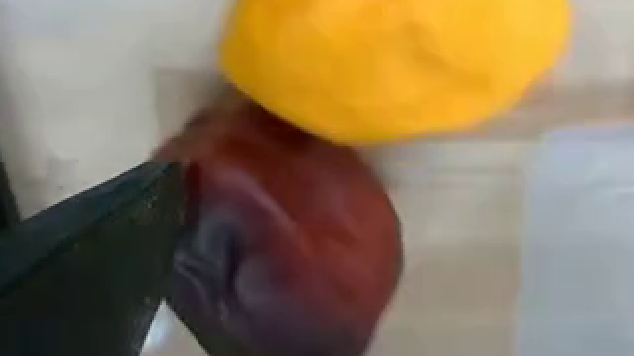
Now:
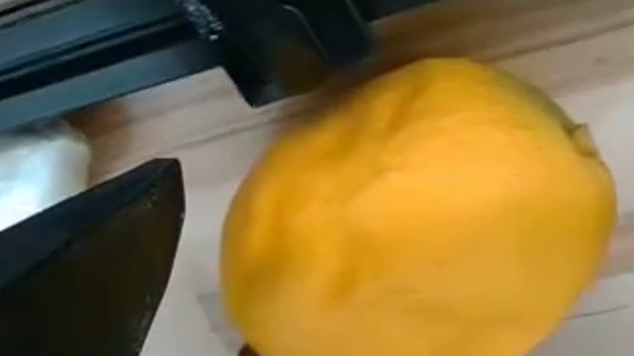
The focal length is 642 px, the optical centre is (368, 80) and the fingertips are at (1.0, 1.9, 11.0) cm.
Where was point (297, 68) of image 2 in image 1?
out of view
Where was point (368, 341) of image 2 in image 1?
[367, 74]
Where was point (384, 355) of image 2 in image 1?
[374, 91]
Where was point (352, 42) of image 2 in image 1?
out of view
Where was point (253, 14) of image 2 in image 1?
out of view
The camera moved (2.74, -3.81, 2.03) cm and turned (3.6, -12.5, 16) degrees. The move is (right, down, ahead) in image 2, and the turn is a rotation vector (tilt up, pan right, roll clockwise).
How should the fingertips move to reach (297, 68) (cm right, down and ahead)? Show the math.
Match in image 1: out of view, so can't triangulate
Depth by eye ~ 10.2 cm
Right of the camera = (x - centre x) * depth / focal length = (297 - 368) * 10.2 / 642 = -1.1 cm
Down from the camera = (y - centre y) * depth / focal length = (68 - 80) * 10.2 / 642 = -0.2 cm
From the fingertips = (right, down, depth) - fingertips = (-1.1, -0.2, 10.2) - (1.0, 1.9, 11.0) = (-2.1, -2.1, -0.8) cm
If I closed now, would that point be between the fingertips? no
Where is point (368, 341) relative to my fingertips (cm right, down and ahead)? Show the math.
Match in image 1: (367, 74)
Lens distortion: small
Without the rotation = (367, 74) rotated by (-3.6, 12.5, -16) degrees = (512, 95)
Disparity in y = 95 - 341 = -246 px
Pixels from centre = 95 - 80 = 15 px
Depth = (focal length * move down - pixels from centre * move ahead) / disparity = (642 * (-3.81) - 15 * 2.03) / (-246) = (-2446.02 - 30.45) / (-246) = -2476.47 / (-246) = 10.1 cm
Right of the camera = (x - centre x) * depth / focal length = (368 - 368) * 10.1 / 642 = 0.0 cm
Down from the camera = (y - centre y) * depth / focal length = (341 - 80) * 10.1 / 642 = 4.1 cm
From the fingertips = (right, down, depth) - fingertips = (0.0, 4.1, 10.1) - (1.0, 1.9, 11.0) = (-1.0, 2.2, -0.9) cm
If I closed now, would that point be between the fingertips? maybe
